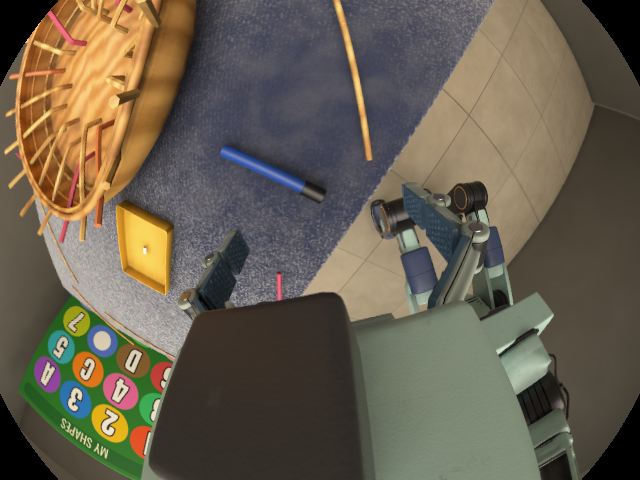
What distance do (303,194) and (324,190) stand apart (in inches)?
1.02

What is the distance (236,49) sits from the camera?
0.17 m

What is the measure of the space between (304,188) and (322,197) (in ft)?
0.08

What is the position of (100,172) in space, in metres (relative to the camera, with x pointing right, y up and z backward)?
(-0.239, 0.073, -0.135)

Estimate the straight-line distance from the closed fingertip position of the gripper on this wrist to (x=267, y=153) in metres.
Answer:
0.13

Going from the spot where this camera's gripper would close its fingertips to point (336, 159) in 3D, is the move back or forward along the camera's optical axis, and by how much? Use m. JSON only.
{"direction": "forward", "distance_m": 0.076}

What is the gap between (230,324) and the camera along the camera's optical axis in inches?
1.29

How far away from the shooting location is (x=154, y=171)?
0.24 metres

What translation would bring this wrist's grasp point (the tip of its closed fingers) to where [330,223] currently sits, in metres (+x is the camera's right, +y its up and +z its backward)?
(0.014, 0.006, -0.124)

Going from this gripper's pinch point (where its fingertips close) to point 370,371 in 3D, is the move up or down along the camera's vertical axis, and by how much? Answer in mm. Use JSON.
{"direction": "down", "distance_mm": 45}

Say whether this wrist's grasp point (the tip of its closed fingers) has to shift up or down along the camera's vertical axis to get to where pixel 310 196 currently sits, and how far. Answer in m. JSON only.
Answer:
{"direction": "up", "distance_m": 0.035}

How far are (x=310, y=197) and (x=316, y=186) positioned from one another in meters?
0.01

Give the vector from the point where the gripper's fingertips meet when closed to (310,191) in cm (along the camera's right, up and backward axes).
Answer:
(-1.2, 4.0, -7.8)

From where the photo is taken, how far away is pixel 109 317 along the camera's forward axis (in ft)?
1.51

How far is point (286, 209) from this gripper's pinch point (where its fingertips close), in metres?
0.12

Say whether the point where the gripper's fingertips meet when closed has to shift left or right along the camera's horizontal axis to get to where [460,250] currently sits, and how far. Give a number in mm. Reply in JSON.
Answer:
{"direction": "right", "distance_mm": 62}

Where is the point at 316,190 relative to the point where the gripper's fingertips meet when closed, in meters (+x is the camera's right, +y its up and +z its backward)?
(-0.005, 0.042, -0.079)

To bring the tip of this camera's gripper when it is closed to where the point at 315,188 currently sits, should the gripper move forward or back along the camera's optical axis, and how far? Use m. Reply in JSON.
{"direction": "forward", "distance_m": 0.079}

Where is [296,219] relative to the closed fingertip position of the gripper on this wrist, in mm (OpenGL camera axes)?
(-33, 11, -120)

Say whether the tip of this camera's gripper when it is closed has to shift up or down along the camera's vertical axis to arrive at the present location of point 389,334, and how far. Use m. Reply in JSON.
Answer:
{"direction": "down", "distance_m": 0.039}
